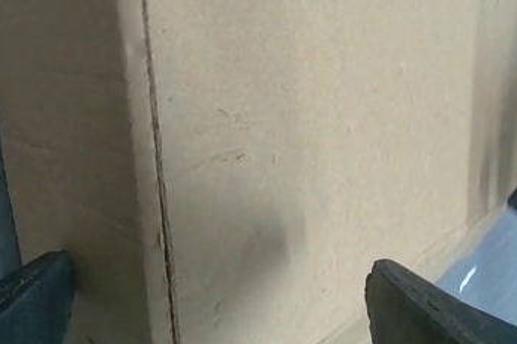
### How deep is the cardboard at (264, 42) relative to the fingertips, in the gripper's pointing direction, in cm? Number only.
3.4

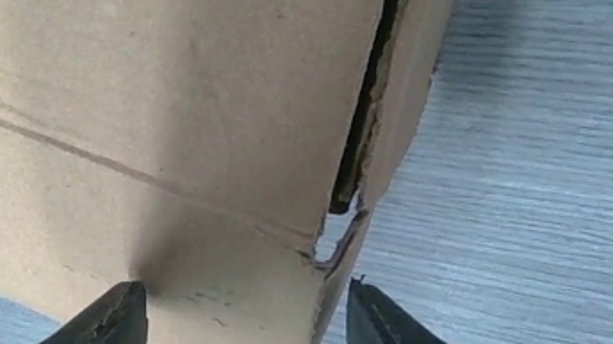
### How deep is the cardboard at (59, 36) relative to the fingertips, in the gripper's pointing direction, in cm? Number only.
2.3

